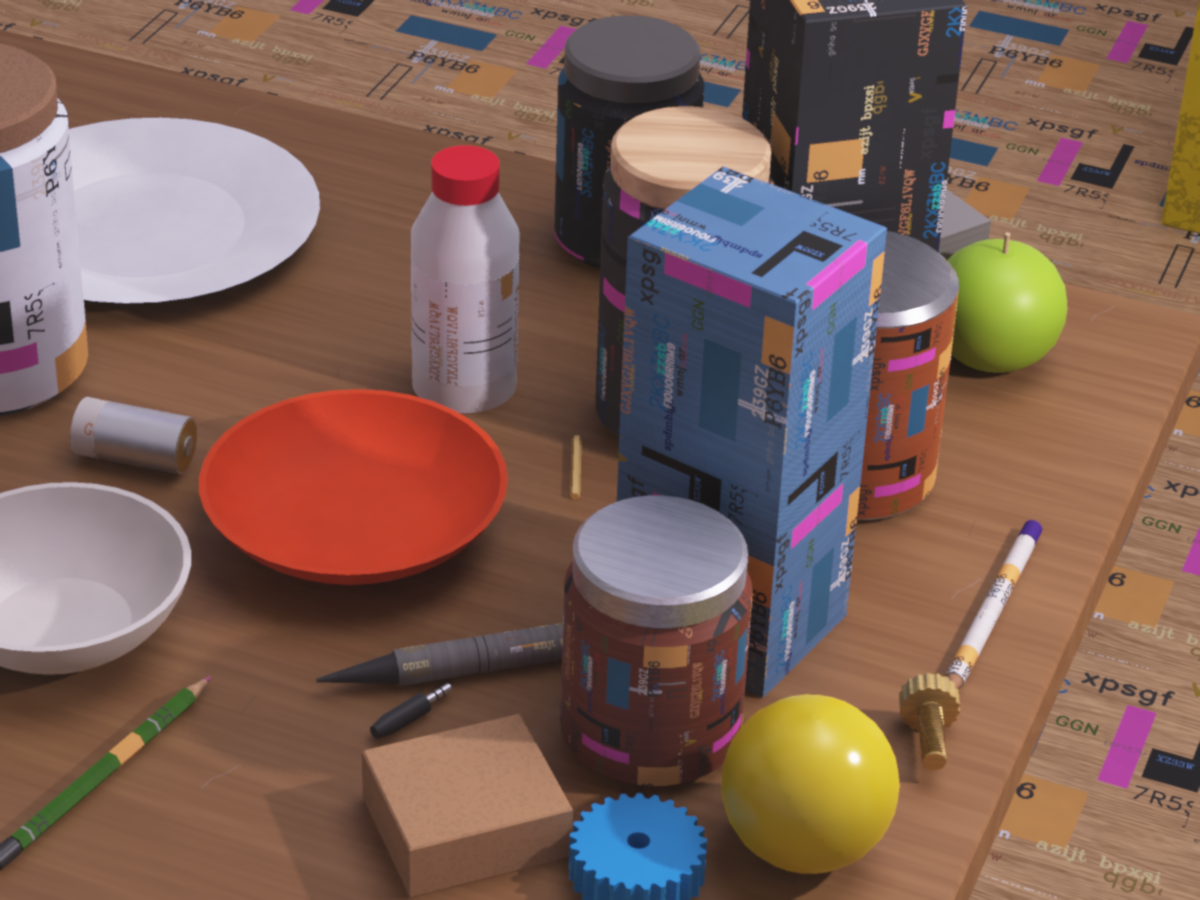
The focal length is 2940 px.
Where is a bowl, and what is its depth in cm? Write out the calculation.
Pixel: (353, 485)
Endpoints: (199, 487), (506, 487)
Size in pixels = 506 − 199 = 307 px
Actual size ≈ 13.1 cm
Distance from the camera = focal length × actual size / size in pixels = 2940 × 13.1 / 307 = 125.5 cm
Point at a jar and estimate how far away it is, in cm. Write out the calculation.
Pixel: (655, 640)
Endpoints: (651, 786), (661, 496)
Size in pixels = √((661 − 651)² + (786 − 496)²) = 290 px
Actual size ≈ 11.2 cm
Distance from the camera = focal length × actual size / size in pixels = 2940 × 11.2 / 290 = 113.5 cm
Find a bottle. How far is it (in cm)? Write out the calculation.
Pixel: (465, 286)
Endpoints: (465, 145), (465, 412)
Size in pixels = 412 − 145 = 267 px
Actual size ≈ 12.5 cm
Distance from the camera = focal length × actual size / size in pixels = 2940 × 12.5 / 267 = 137.6 cm
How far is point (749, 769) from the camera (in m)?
1.08
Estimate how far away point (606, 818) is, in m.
1.11
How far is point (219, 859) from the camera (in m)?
1.11
